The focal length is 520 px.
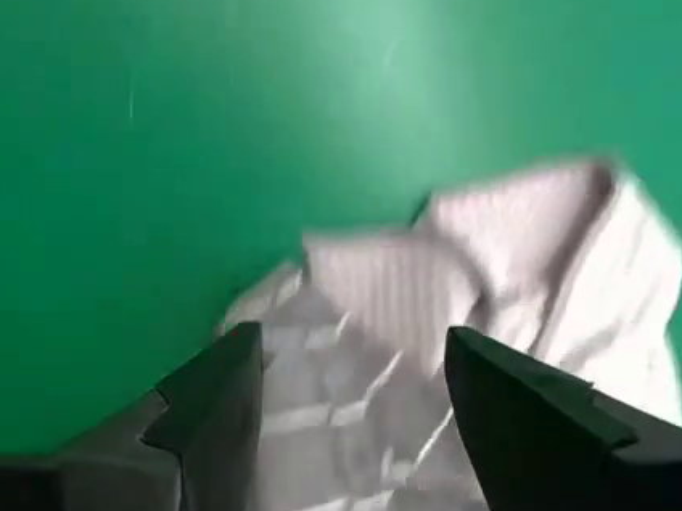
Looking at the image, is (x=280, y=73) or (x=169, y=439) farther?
(x=280, y=73)

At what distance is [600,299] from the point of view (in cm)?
26.0

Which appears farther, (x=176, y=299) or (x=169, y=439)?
(x=176, y=299)

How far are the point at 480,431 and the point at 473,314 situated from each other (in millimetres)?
176

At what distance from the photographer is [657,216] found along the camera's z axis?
0.906 ft

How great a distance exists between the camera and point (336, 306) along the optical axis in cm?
26.1

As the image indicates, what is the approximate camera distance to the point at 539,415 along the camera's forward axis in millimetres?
73

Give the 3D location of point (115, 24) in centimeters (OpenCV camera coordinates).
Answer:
(-10.7, -10.9, 23.8)

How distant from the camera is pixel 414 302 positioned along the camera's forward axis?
259 millimetres

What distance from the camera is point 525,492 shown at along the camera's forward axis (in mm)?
77

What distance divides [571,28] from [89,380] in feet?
0.994

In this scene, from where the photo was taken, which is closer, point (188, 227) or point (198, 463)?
point (198, 463)

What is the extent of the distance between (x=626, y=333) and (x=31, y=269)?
0.300m

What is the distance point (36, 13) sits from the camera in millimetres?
233

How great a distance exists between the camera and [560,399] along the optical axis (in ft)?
0.241

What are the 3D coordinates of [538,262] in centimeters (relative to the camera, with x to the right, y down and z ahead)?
(9.5, 0.3, 26.1)

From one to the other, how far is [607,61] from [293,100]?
154 millimetres

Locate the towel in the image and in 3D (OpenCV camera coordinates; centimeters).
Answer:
(396, 293), at (2.7, 1.8, 26.0)
